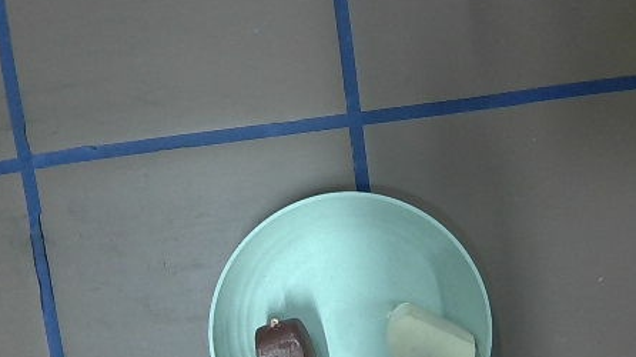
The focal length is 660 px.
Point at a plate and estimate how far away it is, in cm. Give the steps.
Position in the image: (340, 252)
Edges: (208, 331), (491, 331)
Size in the image = 491 - 208 = 283 px
True size ≈ 19.7 cm
Distance = focal length * true size / size in the image = 660 * 19.7 / 283 = 45.9 cm
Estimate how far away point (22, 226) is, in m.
0.483
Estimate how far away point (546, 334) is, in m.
0.489
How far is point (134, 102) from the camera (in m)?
0.475
